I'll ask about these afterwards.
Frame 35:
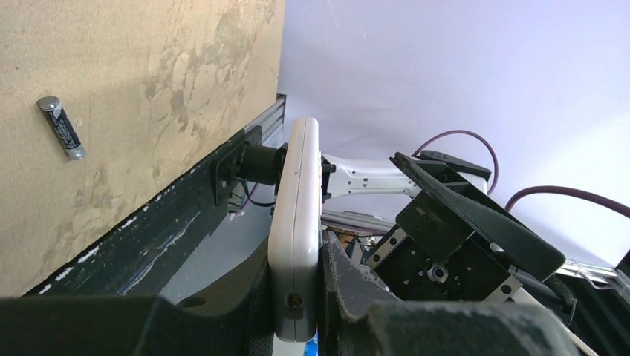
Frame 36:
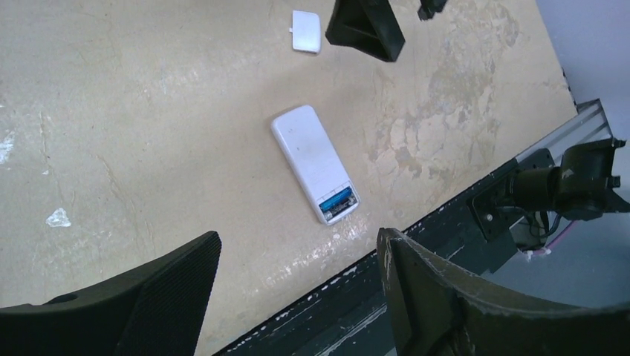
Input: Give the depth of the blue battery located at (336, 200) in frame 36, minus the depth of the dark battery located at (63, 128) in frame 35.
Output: 6.8 in
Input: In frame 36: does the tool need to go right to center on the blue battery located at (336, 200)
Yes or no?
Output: Yes
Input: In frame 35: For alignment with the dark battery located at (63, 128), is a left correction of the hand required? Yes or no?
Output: Yes
